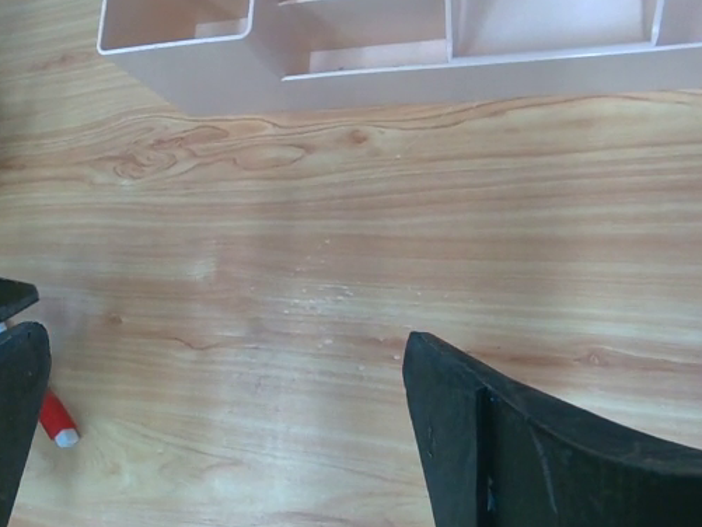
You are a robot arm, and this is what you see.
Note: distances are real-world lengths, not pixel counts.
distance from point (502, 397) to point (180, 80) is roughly 26.4 cm
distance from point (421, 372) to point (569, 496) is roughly 6.1 cm
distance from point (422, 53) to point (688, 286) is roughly 16.4 cm
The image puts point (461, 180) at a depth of 31.9 cm.
